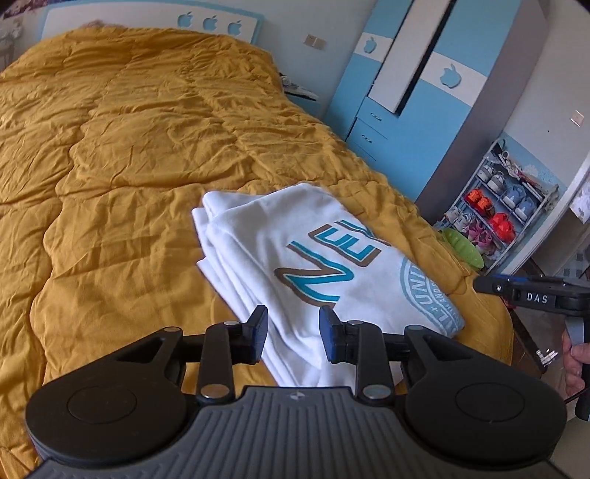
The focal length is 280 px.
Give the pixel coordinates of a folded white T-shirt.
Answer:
(295, 265)

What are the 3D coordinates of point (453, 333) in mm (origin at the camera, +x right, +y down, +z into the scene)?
(180, 100, 270)

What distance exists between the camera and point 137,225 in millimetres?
294

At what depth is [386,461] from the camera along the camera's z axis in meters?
0.038

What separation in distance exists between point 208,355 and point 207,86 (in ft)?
3.653

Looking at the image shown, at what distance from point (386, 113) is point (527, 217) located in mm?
1106

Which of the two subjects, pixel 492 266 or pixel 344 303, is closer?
pixel 344 303

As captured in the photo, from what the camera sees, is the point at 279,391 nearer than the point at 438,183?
Yes

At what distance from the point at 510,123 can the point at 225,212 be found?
6.333 feet

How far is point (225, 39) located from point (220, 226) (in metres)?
1.593

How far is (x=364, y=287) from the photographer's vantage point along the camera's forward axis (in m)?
0.287

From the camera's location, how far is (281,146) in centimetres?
62.3

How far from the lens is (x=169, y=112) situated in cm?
54.7

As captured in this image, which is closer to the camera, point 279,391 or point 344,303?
point 279,391

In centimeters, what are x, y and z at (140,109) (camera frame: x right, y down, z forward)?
(-39.1, -34.2, 54.9)

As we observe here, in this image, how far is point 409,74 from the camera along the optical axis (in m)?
1.342

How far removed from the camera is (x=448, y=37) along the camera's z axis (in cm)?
108.3

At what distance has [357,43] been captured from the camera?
5.742ft
